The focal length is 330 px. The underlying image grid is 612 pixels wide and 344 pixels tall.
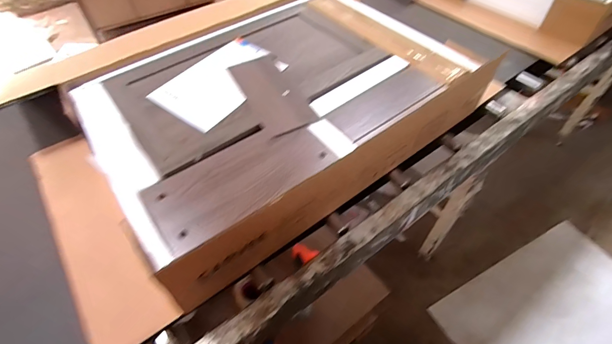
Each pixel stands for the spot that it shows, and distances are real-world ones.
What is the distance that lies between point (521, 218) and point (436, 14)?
105.2 cm

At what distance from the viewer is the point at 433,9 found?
128.4 centimetres

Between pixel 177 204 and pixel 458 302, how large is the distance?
1243 millimetres

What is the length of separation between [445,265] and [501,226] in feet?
1.394

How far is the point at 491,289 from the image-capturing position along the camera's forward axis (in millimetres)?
1379

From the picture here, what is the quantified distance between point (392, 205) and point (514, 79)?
60.3 cm

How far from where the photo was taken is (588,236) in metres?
1.555

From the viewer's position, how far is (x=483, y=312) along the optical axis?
4.440 ft

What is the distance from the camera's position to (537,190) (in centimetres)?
172.0

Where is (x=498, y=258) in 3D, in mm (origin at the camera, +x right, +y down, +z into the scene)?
(826, 369, 1453)

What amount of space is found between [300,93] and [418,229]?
1.008 metres

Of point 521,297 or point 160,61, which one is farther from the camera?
point 521,297

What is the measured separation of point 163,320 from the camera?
23.06 inches

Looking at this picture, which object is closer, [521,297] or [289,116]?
[289,116]

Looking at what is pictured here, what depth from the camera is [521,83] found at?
100.9cm

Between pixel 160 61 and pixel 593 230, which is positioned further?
pixel 593 230

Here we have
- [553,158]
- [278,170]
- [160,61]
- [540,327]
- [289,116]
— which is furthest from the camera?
[553,158]

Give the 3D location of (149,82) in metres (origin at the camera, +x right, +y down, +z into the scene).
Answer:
(-0.386, -0.221, 0.815)

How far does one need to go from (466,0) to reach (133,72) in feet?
3.907

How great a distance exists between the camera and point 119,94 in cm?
78.2

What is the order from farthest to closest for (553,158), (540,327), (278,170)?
(553,158)
(540,327)
(278,170)

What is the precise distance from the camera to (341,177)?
0.634 meters

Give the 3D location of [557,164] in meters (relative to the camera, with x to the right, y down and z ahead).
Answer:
(1.329, -0.039, 1.779)
